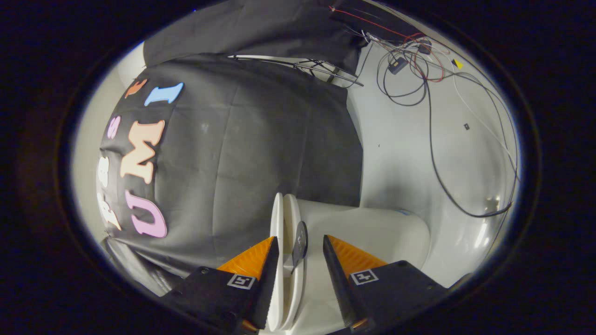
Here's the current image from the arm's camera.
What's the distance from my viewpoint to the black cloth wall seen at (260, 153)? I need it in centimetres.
55

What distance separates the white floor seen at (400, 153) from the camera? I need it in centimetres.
44

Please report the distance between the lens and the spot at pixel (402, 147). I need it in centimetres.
43

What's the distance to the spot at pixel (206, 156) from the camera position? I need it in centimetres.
52

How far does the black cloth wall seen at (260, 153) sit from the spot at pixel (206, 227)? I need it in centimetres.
45

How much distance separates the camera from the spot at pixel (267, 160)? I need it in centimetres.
56

